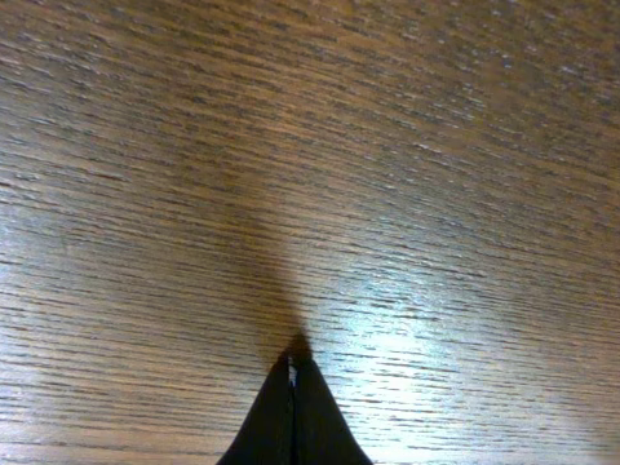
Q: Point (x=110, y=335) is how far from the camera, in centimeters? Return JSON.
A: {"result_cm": 8.4}
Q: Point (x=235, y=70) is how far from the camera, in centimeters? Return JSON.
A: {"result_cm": 6.3}
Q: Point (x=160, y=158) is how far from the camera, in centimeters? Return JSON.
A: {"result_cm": 6.8}
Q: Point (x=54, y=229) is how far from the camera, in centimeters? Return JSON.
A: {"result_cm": 7.2}
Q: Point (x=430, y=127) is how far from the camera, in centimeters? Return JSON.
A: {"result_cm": 7.1}
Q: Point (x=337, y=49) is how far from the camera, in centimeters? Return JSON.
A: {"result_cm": 6.4}
